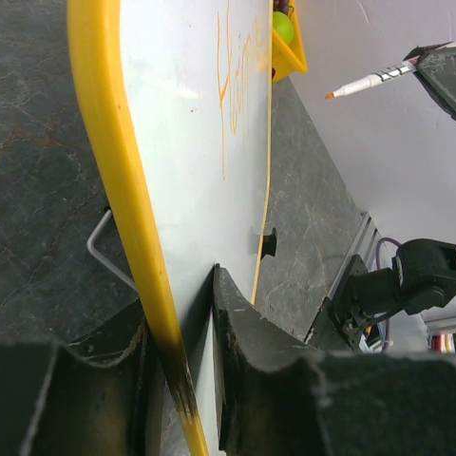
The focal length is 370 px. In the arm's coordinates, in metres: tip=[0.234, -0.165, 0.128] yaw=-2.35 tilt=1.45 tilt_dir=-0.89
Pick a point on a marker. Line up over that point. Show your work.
Marker: at (407, 66)
Going straight down, the gripper lands at: (188, 277)
Offset right in the picture ≈ 0.157 m
Offset up in the picture ≈ 0.197 m
Picture right, in the arm's axes = (cos(yaw), sin(yaw)) = (cos(-2.35), sin(-2.35)) = (-0.703, -0.711)
Picture up, in the arm's axes = (-sin(yaw), cos(yaw)) = (0.711, -0.703)
Move = offset right × picture right + offset up × picture up = 0.157 × (-0.703, -0.711) + 0.197 × (0.711, -0.703) = (0.030, -0.250) m
New position = tip + move = (0.234, -0.165) + (0.030, -0.250) = (0.264, -0.415) m
Distance to move = √(0.030² + (-0.250)²) = 0.252 m
Lined up already (within 0.02 m)? 0.252 ≥ 0.02, so no
